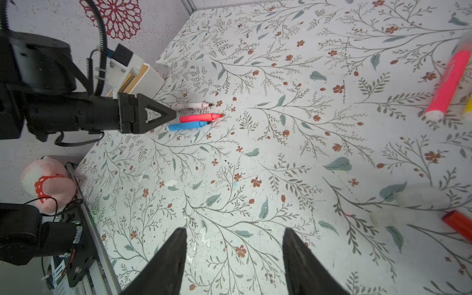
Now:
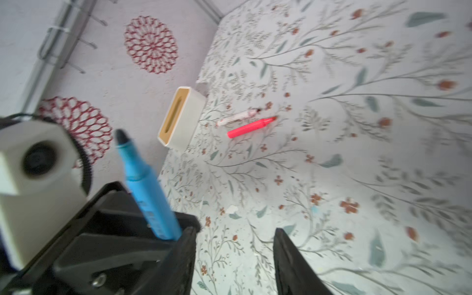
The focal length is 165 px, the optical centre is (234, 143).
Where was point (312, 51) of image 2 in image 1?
[258, 72]
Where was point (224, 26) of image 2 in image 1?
[195, 20]
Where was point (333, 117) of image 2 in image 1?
[260, 123]
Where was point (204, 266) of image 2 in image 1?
[134, 231]
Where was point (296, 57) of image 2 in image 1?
[246, 72]
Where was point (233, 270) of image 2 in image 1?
[163, 231]
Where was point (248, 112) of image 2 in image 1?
[202, 104]
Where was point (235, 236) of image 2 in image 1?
[170, 204]
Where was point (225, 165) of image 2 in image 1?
[172, 145]
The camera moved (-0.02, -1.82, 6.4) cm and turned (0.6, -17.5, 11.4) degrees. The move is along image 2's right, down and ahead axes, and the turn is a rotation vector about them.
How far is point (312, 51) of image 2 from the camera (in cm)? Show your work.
In image 1: (258, 72)
Lens distortion: small, but non-square pixels can throw off triangulation
Estimated depth ~ 28.0 cm
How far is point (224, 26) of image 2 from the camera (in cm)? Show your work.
In image 1: (195, 20)
Lens distortion: small, but non-square pixels can throw off triangulation
Estimated depth ~ 58.5 cm
